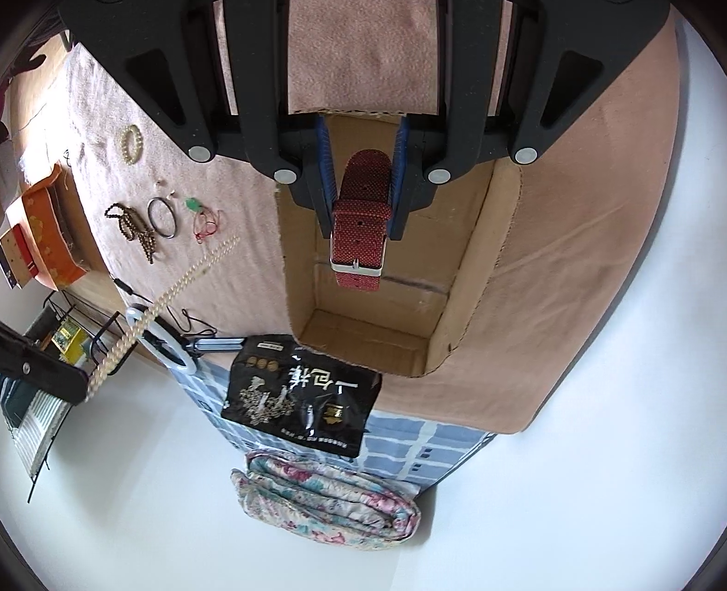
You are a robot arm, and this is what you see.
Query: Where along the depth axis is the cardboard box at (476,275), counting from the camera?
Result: Approx. 234 millimetres.
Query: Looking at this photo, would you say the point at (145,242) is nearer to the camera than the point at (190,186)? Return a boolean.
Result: False
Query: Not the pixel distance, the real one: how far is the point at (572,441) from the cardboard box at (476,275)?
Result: Approx. 290 millimetres.
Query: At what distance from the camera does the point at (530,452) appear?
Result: Approx. 373 millimetres.
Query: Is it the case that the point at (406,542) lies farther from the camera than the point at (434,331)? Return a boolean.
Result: True
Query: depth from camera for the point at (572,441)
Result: Approx. 274 millimetres.
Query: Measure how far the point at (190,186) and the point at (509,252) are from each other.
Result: Approx. 378 millimetres.
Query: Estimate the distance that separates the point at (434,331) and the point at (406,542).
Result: Approx. 1237 millimetres.
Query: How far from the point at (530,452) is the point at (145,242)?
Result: Approx. 759 millimetres.
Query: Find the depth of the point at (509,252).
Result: Approx. 251 millimetres.
